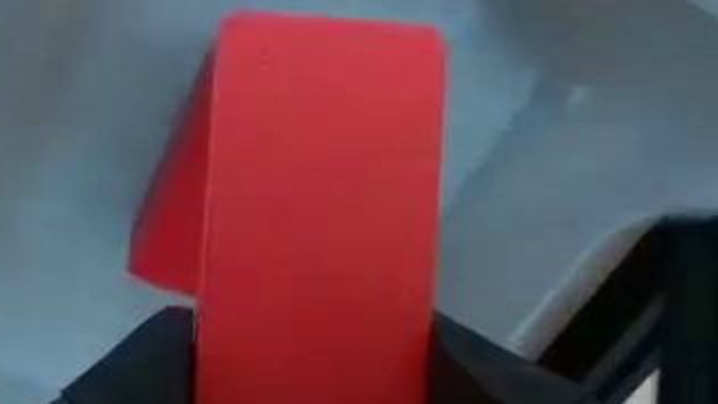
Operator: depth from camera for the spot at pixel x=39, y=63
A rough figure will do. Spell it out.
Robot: Seven inches.
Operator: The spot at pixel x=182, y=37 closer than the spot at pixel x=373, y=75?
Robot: No.
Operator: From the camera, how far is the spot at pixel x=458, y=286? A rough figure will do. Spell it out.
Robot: Eight inches.
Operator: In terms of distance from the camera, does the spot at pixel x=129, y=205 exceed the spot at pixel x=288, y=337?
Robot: Yes.
